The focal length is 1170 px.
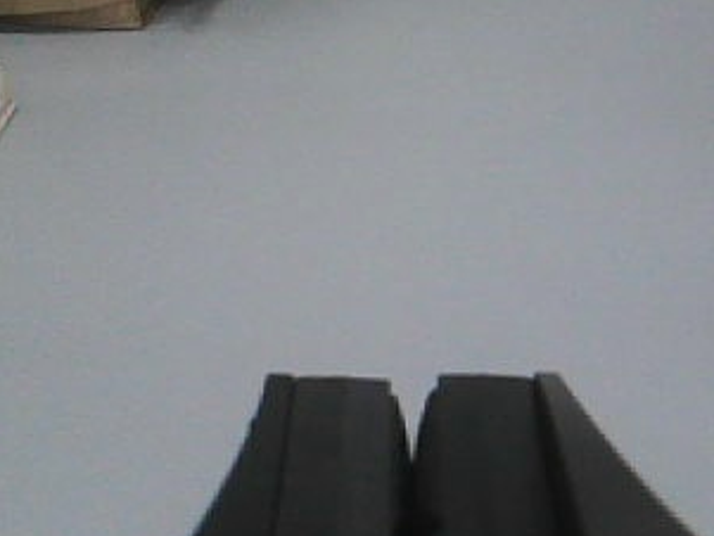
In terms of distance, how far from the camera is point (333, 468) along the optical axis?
114 mm

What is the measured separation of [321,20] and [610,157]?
70.9 centimetres

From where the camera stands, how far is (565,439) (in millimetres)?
118

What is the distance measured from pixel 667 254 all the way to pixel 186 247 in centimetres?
68.8

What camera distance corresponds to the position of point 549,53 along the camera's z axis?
217.4 cm

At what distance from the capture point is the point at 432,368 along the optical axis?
4.855 ft

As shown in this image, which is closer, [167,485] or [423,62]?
[167,485]

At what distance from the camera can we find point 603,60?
7.078ft

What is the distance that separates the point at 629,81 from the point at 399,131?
1.511 ft

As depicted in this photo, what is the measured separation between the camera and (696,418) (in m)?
1.41

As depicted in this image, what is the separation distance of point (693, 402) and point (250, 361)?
1.798 ft

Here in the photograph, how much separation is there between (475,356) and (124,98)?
882 millimetres

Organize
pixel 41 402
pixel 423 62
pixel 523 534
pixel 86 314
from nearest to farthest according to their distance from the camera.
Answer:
1. pixel 523 534
2. pixel 41 402
3. pixel 86 314
4. pixel 423 62

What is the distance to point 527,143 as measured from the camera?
1919 mm

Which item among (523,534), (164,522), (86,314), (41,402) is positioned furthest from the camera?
(86,314)

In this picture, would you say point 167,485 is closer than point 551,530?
No

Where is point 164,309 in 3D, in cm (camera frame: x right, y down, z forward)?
(-25.3, 5.3, 158.1)

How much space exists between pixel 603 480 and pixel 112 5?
7.317 ft

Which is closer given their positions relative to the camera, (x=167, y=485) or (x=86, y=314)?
(x=167, y=485)

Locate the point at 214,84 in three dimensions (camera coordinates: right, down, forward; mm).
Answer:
(-254, -328, 2084)

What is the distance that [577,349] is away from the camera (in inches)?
59.50

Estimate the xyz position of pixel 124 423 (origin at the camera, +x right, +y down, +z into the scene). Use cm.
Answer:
(-27.0, 17.9, 141.6)

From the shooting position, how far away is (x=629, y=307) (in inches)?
62.20
